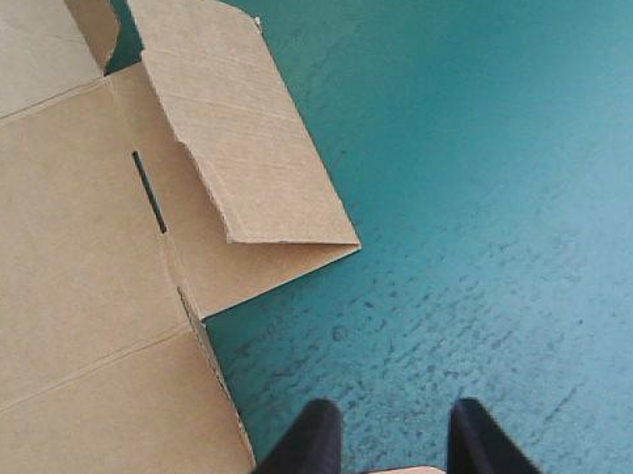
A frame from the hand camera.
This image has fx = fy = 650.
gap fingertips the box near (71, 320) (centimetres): 31.6
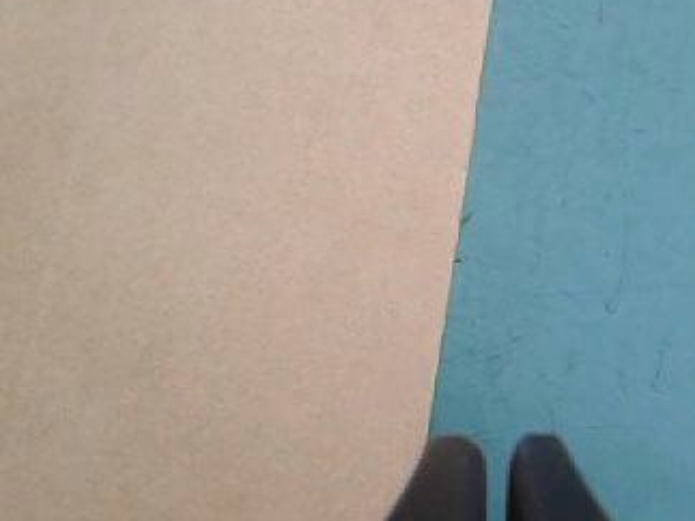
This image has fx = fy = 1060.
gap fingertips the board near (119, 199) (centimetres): 18.4
